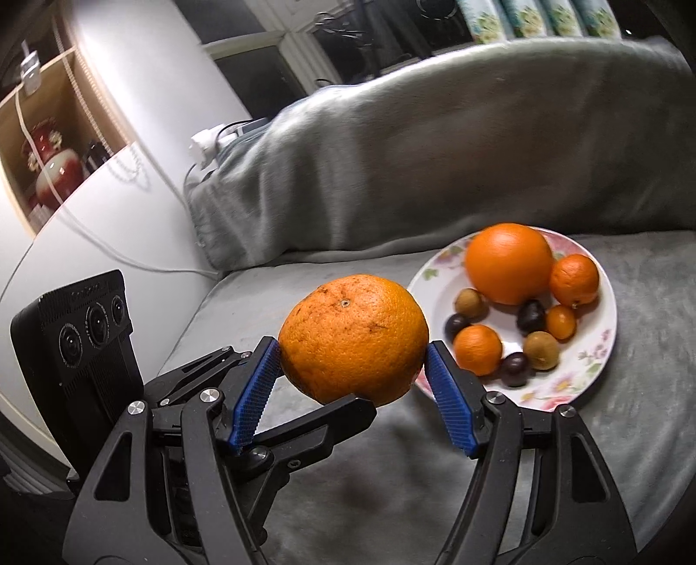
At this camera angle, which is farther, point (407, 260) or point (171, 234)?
point (171, 234)

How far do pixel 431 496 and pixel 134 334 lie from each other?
548mm

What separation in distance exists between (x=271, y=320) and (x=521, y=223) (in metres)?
0.33

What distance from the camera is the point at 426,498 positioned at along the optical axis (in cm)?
12.4

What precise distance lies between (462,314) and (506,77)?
199mm

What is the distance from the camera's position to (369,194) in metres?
0.28

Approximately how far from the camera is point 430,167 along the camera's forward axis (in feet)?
0.76

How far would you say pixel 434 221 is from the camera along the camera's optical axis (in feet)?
0.94

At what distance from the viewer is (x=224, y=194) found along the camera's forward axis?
39.8 centimetres

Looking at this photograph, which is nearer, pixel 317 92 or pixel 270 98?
pixel 317 92

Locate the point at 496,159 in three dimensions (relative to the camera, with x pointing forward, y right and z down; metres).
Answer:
(0.198, 0.132, -0.103)

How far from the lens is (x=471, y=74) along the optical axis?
0.15 metres

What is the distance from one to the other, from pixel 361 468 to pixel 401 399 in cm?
6.4

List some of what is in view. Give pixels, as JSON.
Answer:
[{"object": "plate", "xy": [605, 313]}]

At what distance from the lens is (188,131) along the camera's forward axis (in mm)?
477

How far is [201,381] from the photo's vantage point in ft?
0.43

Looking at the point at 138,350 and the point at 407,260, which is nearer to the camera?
the point at 407,260

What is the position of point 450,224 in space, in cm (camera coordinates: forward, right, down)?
(28.1, 11.2, -5.5)
